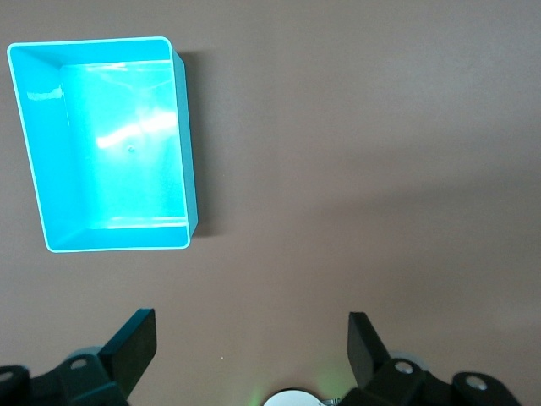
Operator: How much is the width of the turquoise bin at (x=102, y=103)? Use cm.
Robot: Best guess: 24.9 centimetres.
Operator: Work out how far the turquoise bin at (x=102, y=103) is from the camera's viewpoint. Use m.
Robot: 0.585 metres or so.
